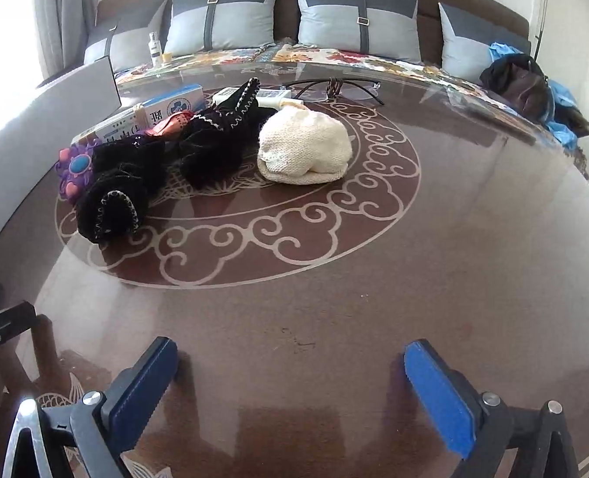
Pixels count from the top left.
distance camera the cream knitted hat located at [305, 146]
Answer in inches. 6.3 in
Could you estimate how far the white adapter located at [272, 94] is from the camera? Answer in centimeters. 27.2 cm
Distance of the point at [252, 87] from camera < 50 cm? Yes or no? Yes
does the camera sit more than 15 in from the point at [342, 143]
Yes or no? No
